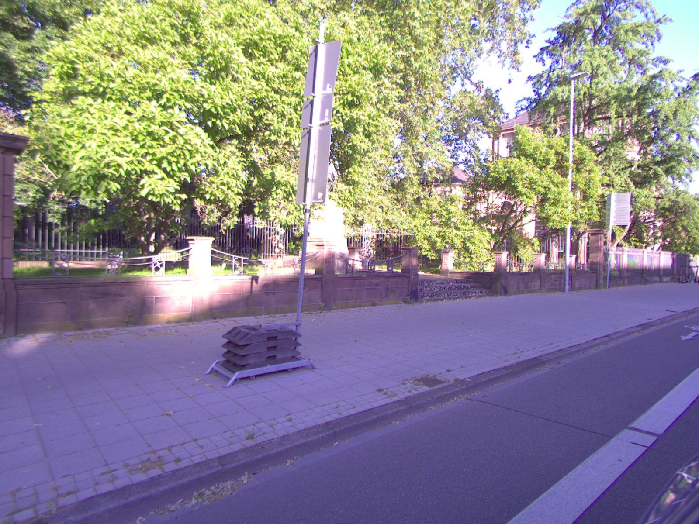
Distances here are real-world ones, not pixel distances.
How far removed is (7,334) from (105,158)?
280 cm

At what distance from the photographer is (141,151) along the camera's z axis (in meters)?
5.77

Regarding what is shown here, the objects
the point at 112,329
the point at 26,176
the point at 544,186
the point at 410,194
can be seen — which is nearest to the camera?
the point at 112,329

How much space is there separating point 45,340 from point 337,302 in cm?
569

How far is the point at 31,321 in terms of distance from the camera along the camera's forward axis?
6233 mm

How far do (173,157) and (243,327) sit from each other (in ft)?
9.41

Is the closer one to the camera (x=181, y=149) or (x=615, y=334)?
(x=181, y=149)

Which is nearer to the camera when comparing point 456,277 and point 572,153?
point 456,277

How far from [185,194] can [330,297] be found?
428 centimetres

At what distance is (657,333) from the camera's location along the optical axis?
904cm

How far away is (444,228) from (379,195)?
53.3 ft

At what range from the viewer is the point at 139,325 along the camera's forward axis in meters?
7.11

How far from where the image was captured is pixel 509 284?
15286mm

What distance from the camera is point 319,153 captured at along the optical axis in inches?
205

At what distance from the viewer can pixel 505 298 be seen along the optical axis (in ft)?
45.3

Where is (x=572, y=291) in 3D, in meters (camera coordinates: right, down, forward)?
(8.96, 1.12, 17.58)

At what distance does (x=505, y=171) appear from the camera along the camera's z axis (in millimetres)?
18324

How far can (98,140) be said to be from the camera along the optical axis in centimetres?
546

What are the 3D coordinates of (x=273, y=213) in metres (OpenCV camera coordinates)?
(-1.41, -0.86, 8.00)

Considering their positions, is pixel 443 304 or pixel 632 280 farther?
pixel 632 280

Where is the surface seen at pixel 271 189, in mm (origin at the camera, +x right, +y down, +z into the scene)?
(-1474, -1324, 8197)

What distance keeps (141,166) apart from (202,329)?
103 inches

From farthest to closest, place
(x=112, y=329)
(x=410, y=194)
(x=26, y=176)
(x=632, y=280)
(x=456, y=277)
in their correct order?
(x=410, y=194) → (x=632, y=280) → (x=456, y=277) → (x=26, y=176) → (x=112, y=329)
